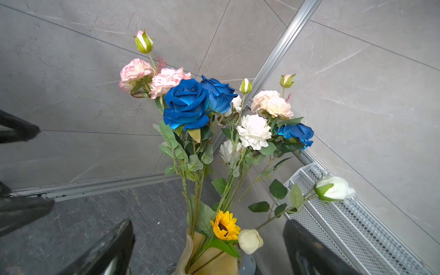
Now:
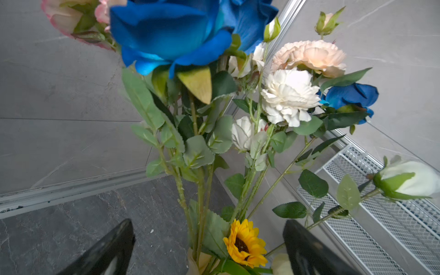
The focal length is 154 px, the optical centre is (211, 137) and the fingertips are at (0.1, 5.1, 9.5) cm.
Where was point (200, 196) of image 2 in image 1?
[196, 191]
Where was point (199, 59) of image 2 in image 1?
[195, 126]
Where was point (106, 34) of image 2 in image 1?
[148, 93]
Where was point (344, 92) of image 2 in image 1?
[292, 129]
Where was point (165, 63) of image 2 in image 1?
[182, 124]
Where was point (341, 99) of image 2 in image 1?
[289, 133]
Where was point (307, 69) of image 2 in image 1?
[267, 114]
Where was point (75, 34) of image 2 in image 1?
[132, 94]
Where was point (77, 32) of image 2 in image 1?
[133, 93]
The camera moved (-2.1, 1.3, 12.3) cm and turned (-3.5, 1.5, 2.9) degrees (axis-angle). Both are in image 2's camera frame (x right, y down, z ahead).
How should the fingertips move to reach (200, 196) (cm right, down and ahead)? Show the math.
In image 1: (196, 191)
Lens distortion: small, but non-square pixels can throw off triangulation
Depth by eye ≈ 20.0 cm
Right of the camera ≈ -1.5 cm
Down from the camera ≈ 7.2 cm
Offset = (right, down, depth) - fingertips = (-1.5, 7.2, 20.0) - (0.1, 5.1, 9.5) = (-1.6, 2.1, 10.5) cm
Between the fingers? no
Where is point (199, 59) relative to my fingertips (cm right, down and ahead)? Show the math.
In image 1: (195, 126)
Lens distortion: small
With the camera's turn undone = (195, 126) rotated by (3.5, -1.5, -2.9) degrees = (190, 117)
Parallax in y = 117 - 59 = 58 px
Pixels from centre = 117 - 137 = -20 px
Depth = (focal length · move down - pixels from centre · move ahead) / parallax = (154 · 1.3 - (-20) · 12.3) / 58 = (200.2 - (-246)) / 58 = 446.2 / 58 = 7.7 cm
Right of the camera ≈ -0.6 cm
Down from the camera ≈ -3.7 cm
Offset = (right, down, depth) - fingertips = (-0.6, -3.7, 7.7) - (0.1, 5.1, 9.5) = (-0.7, -8.8, -1.8) cm
Between the fingers? no
